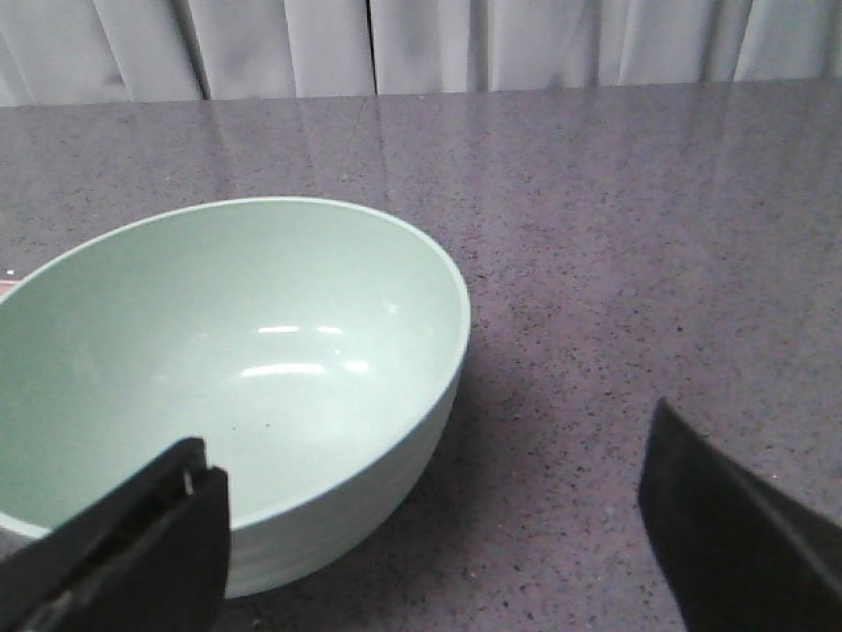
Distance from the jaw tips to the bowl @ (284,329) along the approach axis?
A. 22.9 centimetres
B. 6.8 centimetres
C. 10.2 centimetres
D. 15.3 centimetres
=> A. 22.9 centimetres
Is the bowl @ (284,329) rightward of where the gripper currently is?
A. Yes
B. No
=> B. No
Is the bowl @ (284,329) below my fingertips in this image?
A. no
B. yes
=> A. no
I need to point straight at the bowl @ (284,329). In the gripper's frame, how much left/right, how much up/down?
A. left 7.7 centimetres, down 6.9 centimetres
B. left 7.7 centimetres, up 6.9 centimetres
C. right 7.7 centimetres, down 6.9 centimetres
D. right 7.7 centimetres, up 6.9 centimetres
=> A. left 7.7 centimetres, down 6.9 centimetres
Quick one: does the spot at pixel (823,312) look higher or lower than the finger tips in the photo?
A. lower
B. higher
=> B. higher
